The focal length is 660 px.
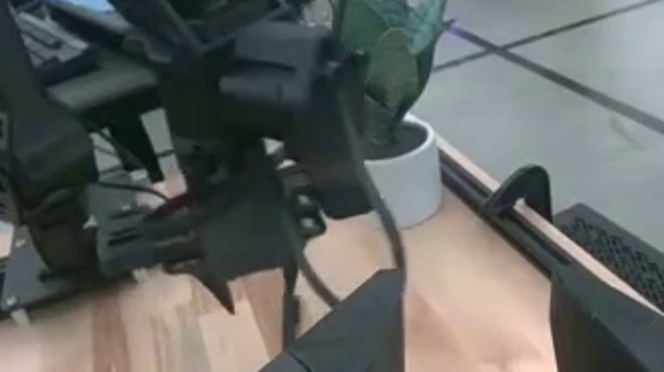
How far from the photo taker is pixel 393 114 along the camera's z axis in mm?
597

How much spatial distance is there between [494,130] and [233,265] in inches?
89.43

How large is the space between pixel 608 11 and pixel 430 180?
3.293m

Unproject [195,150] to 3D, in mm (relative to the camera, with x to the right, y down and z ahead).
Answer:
(-81, -22, 411)

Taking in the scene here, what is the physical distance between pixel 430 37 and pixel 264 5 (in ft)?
0.701

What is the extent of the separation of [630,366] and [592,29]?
3542 mm

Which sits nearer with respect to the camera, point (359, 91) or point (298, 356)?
point (298, 356)

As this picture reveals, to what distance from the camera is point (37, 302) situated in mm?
618

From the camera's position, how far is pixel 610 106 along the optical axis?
251.0cm

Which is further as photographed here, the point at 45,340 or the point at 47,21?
the point at 47,21

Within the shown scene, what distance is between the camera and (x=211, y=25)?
367 millimetres

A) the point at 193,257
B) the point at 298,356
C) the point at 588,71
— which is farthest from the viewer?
the point at 588,71

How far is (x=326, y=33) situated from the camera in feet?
1.145

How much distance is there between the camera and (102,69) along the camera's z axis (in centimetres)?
103.0

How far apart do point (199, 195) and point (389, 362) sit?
0.349 metres

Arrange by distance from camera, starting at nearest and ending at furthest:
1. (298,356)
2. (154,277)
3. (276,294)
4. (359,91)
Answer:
(298,356), (359,91), (276,294), (154,277)

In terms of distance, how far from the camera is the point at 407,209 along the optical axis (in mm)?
617

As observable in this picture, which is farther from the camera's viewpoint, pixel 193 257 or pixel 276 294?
pixel 276 294

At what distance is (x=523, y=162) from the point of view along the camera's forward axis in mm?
2293

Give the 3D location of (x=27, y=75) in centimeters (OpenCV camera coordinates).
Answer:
(-24.0, -8.8, 55.5)

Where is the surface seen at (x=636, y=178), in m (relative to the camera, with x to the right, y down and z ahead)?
(1.002, -0.023, 2.052)

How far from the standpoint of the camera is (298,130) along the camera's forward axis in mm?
358

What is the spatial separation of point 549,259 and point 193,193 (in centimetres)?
28.6
